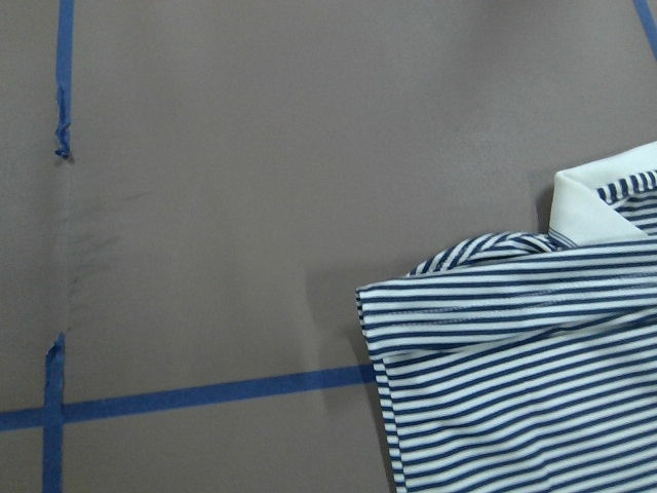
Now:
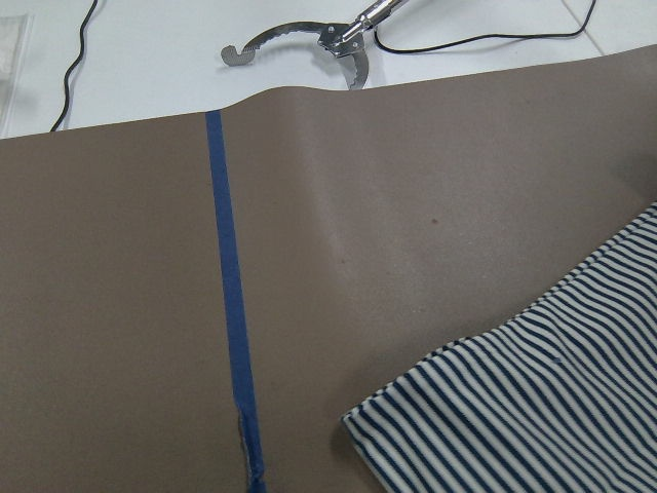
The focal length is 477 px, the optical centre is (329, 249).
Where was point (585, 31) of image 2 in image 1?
out of view
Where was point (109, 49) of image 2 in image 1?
out of view
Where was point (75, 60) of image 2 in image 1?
out of view
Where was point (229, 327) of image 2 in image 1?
[62, 32]
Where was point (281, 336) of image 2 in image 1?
[102, 41]
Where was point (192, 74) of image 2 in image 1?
out of view
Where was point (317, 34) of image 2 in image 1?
out of view
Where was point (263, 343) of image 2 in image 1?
[86, 45]
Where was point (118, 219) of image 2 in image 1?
out of view
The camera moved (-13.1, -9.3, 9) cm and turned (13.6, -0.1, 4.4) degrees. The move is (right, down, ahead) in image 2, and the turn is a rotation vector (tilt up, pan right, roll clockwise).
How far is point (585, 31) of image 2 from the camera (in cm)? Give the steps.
In image 1: out of view, so can't triangulate
Depth by eye ≈ 54.0 cm
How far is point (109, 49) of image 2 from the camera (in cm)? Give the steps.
In image 1: out of view, so can't triangulate
Depth by eye ≈ 51.6 cm
